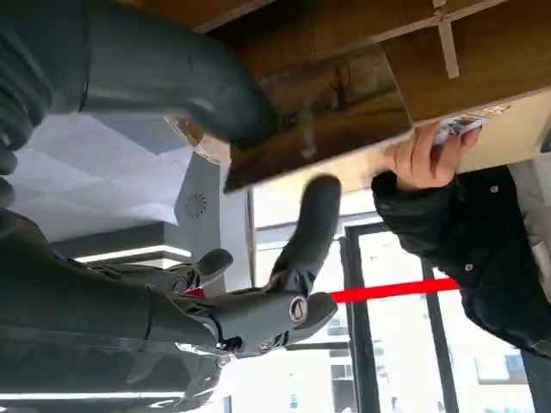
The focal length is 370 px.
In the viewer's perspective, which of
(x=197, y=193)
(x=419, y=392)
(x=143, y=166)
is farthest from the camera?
(x=419, y=392)

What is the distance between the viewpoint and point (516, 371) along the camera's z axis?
285.3 centimetres

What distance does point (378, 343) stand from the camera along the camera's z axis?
3.37m

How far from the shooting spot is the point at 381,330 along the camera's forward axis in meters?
3.39

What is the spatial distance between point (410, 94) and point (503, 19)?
41 mm

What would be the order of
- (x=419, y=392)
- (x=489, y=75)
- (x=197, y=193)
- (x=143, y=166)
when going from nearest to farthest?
(x=489, y=75), (x=197, y=193), (x=143, y=166), (x=419, y=392)

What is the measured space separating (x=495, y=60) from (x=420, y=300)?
3.53 m

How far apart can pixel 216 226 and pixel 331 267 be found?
2864 mm

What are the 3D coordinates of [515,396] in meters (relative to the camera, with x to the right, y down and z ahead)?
(1.811, 1.436, 2.807)

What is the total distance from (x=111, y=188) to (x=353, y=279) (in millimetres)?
2398

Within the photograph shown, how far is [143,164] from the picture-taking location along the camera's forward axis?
222.1 centimetres

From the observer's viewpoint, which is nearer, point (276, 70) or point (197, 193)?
point (276, 70)

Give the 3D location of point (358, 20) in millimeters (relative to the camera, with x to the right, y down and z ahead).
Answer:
(29, -64, 128)

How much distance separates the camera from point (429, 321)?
3.24 metres

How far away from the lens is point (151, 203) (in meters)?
2.86

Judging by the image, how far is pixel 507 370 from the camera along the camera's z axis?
2.88 meters

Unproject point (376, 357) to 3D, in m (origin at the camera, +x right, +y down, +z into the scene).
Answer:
(0.906, 1.356, 3.334)

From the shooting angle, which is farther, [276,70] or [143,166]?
[143,166]

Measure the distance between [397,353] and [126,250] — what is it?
2.61 meters

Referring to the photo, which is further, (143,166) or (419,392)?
(419,392)

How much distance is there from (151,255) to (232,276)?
222.5cm

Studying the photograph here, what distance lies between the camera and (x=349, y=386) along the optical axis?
3435mm

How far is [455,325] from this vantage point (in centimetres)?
313.7
